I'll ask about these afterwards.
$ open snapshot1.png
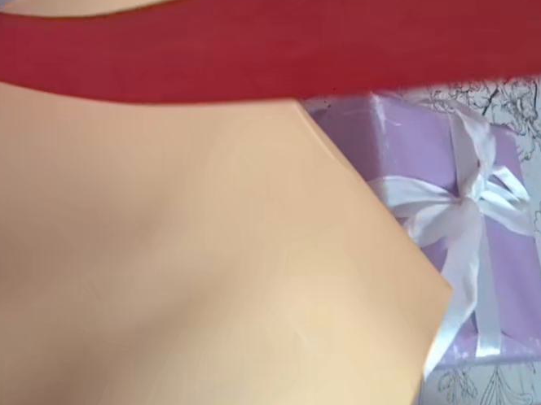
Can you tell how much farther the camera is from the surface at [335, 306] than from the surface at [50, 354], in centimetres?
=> Roughly 4.7 cm.
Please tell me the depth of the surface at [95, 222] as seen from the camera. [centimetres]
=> Roughly 13.1 cm.
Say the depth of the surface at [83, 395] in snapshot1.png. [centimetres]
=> Roughly 12.1 cm.
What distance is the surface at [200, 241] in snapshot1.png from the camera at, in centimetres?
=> Roughly 14.6 cm.
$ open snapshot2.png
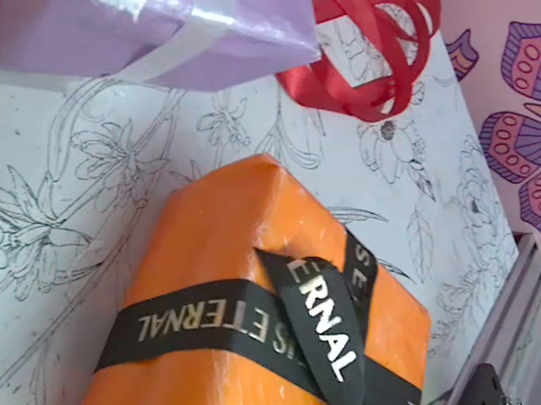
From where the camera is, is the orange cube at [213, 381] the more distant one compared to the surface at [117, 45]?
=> No.
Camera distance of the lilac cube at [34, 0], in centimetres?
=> Roughly 18.4 cm.
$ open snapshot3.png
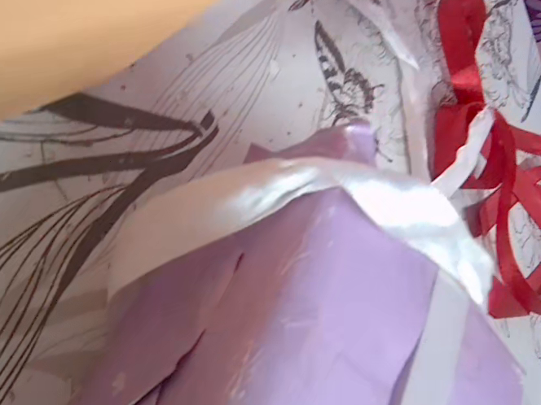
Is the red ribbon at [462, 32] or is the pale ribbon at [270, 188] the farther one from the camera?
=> The red ribbon.
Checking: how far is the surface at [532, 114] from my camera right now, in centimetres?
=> Roughly 51.1 cm.
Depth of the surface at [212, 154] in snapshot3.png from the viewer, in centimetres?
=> Roughly 23.1 cm.
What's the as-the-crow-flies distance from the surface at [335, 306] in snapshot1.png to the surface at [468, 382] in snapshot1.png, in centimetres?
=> Roughly 26.7 cm.
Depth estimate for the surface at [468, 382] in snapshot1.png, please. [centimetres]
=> Roughly 38.8 cm.
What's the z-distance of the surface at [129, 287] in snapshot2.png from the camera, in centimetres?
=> Roughly 25.5 cm.
